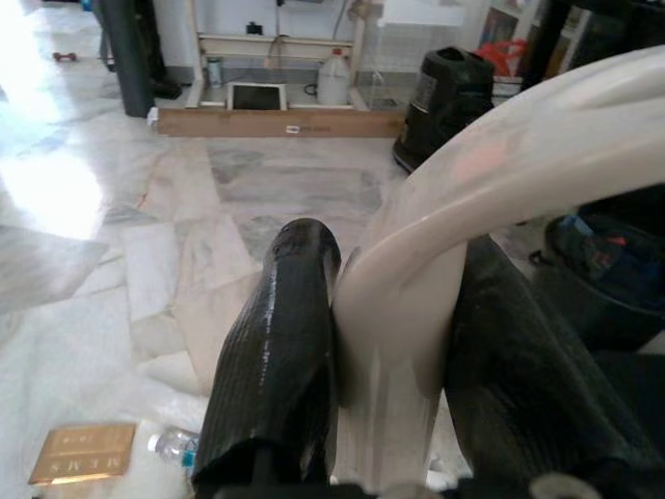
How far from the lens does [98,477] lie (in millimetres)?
669

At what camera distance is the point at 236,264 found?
1096mm

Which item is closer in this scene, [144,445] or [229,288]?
[144,445]

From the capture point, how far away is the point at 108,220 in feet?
3.903

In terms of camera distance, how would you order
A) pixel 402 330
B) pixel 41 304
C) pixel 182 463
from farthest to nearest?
pixel 41 304 > pixel 182 463 > pixel 402 330

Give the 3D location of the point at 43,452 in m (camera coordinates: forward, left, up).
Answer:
(0.692, 0.476, -0.347)

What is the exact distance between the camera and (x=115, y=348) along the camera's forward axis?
2.858 feet

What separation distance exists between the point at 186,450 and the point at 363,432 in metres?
0.726

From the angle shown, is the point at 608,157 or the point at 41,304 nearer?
the point at 608,157

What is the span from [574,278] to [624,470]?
2.858 feet

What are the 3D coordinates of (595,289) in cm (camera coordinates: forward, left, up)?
(80.6, -50.6, -9.1)

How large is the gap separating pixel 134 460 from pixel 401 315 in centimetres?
80.2

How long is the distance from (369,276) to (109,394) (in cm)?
89.5

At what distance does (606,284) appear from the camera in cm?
81.6

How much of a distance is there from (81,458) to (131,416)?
96 millimetres

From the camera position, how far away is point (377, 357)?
0.228 feet

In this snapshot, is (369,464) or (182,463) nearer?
(369,464)

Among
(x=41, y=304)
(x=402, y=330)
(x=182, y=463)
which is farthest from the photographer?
(x=41, y=304)

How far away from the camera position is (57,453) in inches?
27.13

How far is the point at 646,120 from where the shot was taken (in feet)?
0.251

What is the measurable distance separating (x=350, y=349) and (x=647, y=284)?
3.160 ft

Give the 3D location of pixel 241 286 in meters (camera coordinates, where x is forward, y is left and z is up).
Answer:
(1.035, 0.224, -0.109)

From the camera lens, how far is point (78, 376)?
818 mm
